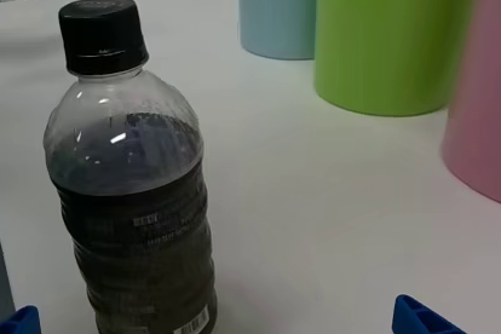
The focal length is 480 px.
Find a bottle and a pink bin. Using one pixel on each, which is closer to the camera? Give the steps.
Bottle: at (125, 161), depth ≈ 18.4 cm
Pink bin: at (476, 143), depth ≈ 35.7 cm
Depths: 18.4 < 35.7
Closer: bottle
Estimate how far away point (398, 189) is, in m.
0.375
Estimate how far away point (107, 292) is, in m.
0.222
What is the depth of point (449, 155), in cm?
39.3
